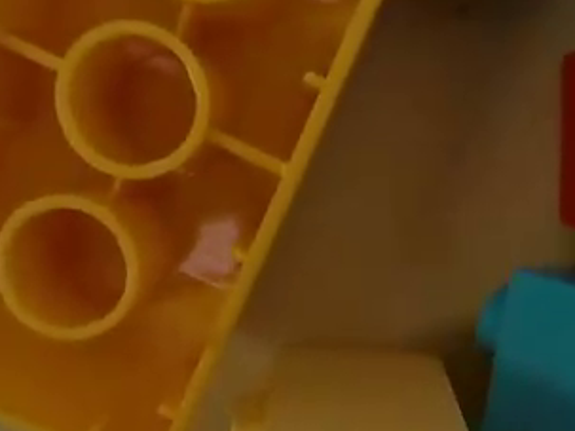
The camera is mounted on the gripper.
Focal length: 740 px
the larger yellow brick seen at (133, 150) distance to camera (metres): 0.08
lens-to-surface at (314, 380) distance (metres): 0.08
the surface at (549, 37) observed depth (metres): 0.09
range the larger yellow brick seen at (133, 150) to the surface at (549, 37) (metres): 0.05
